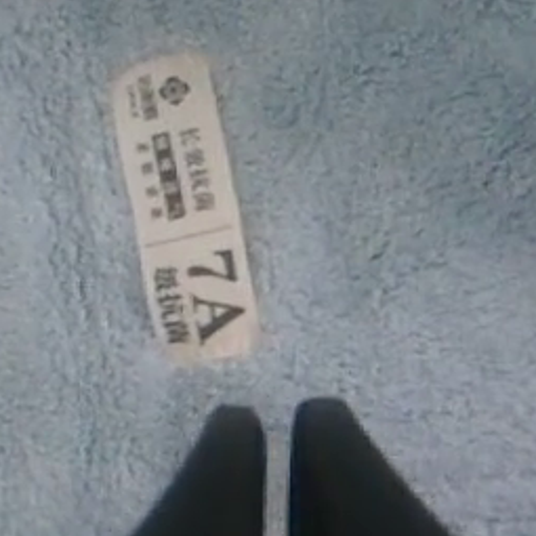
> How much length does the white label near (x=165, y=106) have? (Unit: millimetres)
59 mm
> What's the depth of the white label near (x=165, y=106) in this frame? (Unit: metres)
0.198 m
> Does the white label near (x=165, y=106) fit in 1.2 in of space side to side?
yes
